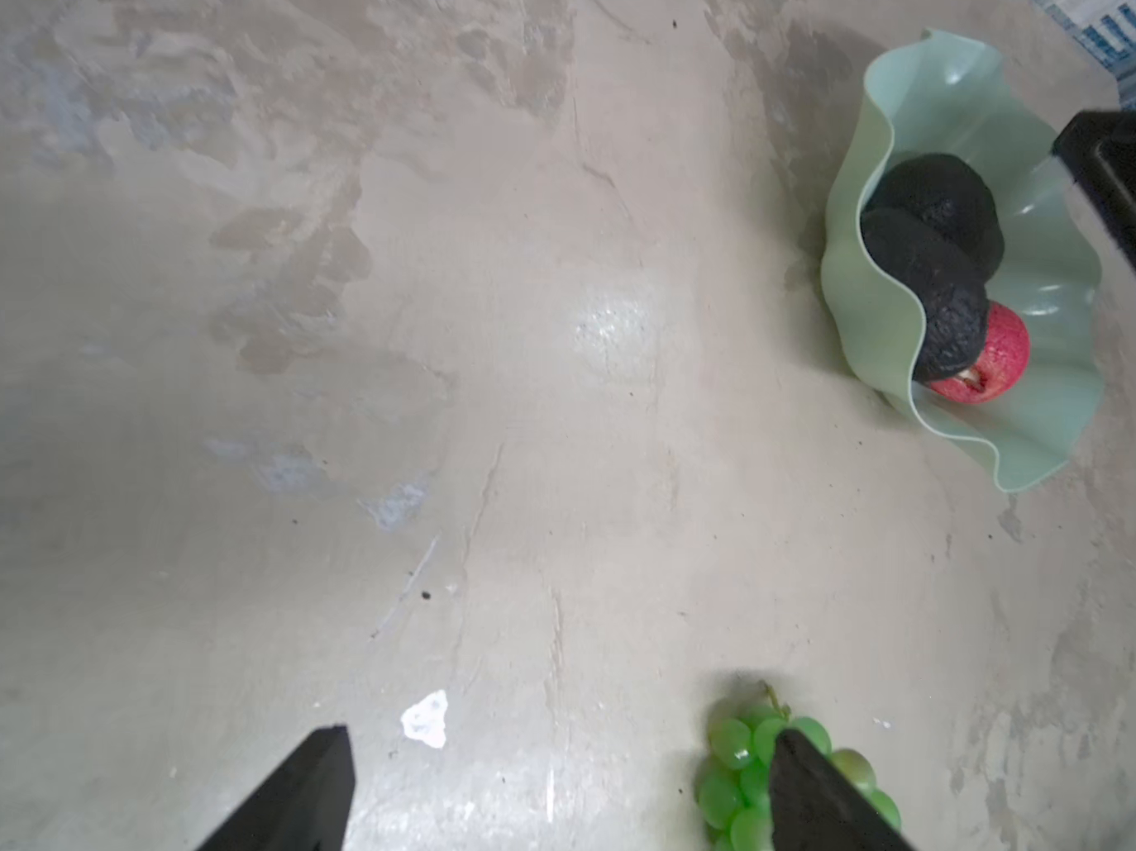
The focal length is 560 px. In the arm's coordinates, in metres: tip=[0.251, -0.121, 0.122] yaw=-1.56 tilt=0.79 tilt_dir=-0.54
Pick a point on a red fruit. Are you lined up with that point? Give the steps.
Red fruit: pixel (992, 373)
Where the gripper would land if lowered straight down: (400, 663)
Gap right in the image ≈ 0.313 m
Gap up in the image ≈ 0.127 m
Image right, in the arm's axes = (cos(yaw), sin(yaw)) = (cos(-1.56), sin(-1.56)) = (0.011, -1.000)
Image up, in the arm's axes = (-sin(yaw), cos(yaw)) = (1.000, 0.011)
Move = gap right · image right + gap up · image up = 0.313 · (0.011, -1.000) + 0.127 · (1.000, 0.011) = (0.130, -0.312) m
Goal = tip + move = (0.251, -0.121) + (0.130, -0.312) = (0.381, -0.433) m
Distance to move = √(0.130² + (-0.312)²) = 0.338 m
Lined up (within 0.02 m)? 0.338 ≥ 0.02, so no
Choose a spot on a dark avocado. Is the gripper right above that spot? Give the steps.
Dark avocado: pixel (931, 267)
Where the gripper would land if lowered straight down: (400, 663)
Gap right in the image ≈ 0.240 m
Gap up in the image ≈ 0.165 m
Image right, in the arm's axes = (cos(yaw), sin(yaw)) = (cos(-1.56), sin(-1.56)) = (0.011, -1.000)
Image up, in the arm's axes = (-sin(yaw), cos(yaw)) = (1.000, 0.011)
Move = gap right · image right + gap up · image up = 0.240 · (0.011, -1.000) + 0.165 · (1.000, 0.011) = (0.168, -0.238) m
Goal = tip + move = (0.251, -0.121) + (0.168, -0.238) = (0.419, -0.359) m
Distance to move = √(0.168² + (-0.238)²) = 0.291 m
Lined up (within 0.02 m)? 0.291 ≥ 0.02, so no
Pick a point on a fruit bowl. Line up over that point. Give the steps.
Fruit bowl: pixel (937, 95)
Where the gripper would land if lowered straight down: (400, 663)
Gap right in the image ≈ 0.262 m
Gap up in the image ≈ 0.263 m
Image right, in the arm's axes = (cos(yaw), sin(yaw)) = (cos(-1.56), sin(-1.56)) = (0.011, -1.000)
Image up, in the arm's axes = (-sin(yaw), cos(yaw)) = (1.000, 0.011)
Move = gap right · image right + gap up · image up = 0.262 · (0.011, -1.000) + 0.263 · (1.000, 0.011) = (0.266, -0.259) m
Goal = tip + move = (0.251, -0.121) + (0.266, -0.259) = (0.517, -0.380) m
Distance to move = √(0.266² + (-0.259)²) = 0.371 m
Already lined up (within 0.02 m)? 0.371 ≥ 0.02, so no
